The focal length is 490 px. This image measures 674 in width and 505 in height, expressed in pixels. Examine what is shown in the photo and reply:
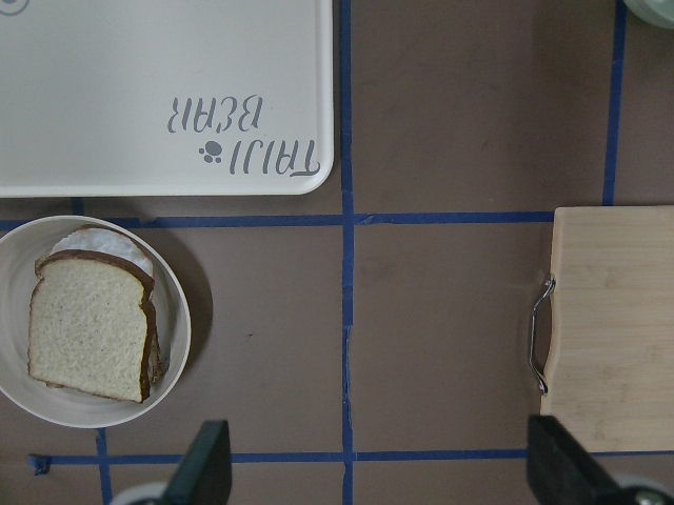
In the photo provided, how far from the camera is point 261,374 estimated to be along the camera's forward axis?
0.473 metres

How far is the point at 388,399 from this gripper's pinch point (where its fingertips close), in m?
0.331

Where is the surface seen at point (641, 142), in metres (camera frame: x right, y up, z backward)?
(0.270, 0.098, -0.436)

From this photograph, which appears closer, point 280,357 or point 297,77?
point 297,77

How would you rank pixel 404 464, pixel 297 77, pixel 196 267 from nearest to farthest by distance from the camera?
1. pixel 297 77
2. pixel 196 267
3. pixel 404 464

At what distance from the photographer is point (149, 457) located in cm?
48.8

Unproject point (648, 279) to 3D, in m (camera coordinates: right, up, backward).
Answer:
(0.280, -0.024, -0.442)

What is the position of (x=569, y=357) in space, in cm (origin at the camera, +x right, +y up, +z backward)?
(21.3, -9.7, -45.4)

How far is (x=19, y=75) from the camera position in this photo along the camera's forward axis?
420mm

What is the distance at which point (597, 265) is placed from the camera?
440 mm

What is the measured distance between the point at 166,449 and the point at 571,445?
0.454 m

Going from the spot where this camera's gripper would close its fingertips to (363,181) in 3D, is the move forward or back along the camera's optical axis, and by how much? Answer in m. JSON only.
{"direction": "forward", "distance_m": 0.281}

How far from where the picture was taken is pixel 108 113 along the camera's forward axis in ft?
1.400

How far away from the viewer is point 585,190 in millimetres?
443

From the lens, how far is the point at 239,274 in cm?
45.6

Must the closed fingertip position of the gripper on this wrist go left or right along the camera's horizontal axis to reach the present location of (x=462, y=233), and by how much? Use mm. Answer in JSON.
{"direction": "right", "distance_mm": 102}

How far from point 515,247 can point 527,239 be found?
0.013 meters

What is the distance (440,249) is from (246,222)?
18.0 centimetres

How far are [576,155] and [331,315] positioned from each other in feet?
0.870

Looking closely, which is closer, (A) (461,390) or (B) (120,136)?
(B) (120,136)

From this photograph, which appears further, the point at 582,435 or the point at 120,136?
the point at 582,435

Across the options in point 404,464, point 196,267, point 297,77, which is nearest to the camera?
point 297,77

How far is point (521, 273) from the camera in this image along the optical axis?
455mm

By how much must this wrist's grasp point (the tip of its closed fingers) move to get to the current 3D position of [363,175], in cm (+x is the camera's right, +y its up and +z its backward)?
(1.0, 12.7, -28.0)

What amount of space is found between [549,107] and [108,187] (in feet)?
1.301

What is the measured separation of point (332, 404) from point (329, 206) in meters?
0.193

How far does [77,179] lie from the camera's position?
1.434 ft
